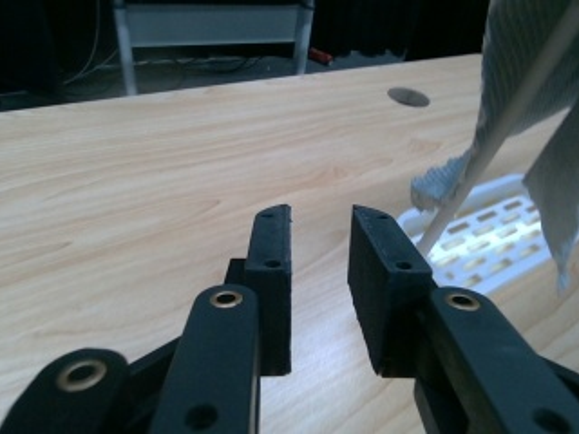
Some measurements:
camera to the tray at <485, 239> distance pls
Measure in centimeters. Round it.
27 cm
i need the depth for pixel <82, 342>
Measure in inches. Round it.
7 in
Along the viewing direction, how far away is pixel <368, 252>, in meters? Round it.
0.09 m
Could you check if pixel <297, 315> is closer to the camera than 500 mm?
Yes
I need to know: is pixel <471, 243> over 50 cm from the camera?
No
